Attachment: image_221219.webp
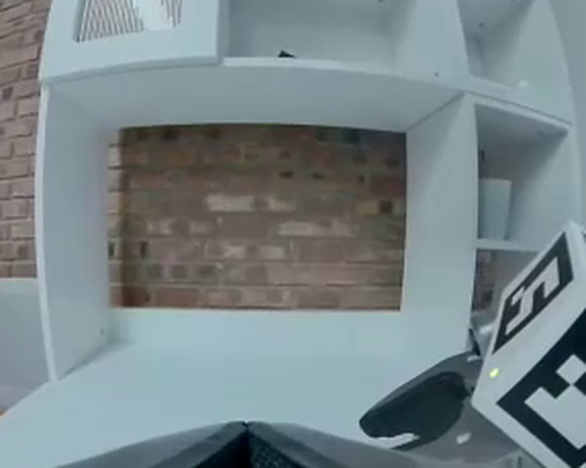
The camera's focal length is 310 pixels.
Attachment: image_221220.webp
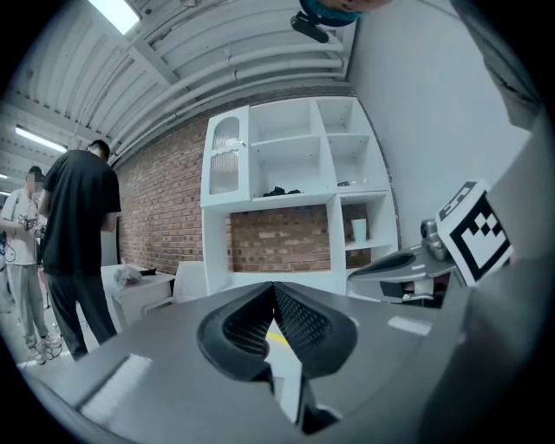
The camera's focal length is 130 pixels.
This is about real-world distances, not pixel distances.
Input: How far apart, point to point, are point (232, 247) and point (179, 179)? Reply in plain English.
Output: I get 0.922 m.
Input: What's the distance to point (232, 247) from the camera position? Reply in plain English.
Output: Roughly 0.976 m.
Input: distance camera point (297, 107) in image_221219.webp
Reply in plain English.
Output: Its depth is about 0.613 m.
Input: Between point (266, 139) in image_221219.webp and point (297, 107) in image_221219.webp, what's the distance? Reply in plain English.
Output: Roughly 0.177 m in a straight line.
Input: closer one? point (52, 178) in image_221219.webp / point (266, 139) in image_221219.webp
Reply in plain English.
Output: That would be point (52, 178) in image_221219.webp.
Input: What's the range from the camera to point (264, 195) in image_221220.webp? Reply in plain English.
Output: Roughly 0.827 m.
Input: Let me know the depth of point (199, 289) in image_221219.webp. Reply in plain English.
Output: It's roughly 0.748 m from the lens.
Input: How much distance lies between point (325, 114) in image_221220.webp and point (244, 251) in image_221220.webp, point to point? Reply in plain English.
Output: Roughly 1.185 m.
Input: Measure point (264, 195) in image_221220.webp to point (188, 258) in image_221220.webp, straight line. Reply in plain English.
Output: Estimated: 0.902 m.
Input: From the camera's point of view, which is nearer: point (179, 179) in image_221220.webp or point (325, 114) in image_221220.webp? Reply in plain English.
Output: That would be point (325, 114) in image_221220.webp.
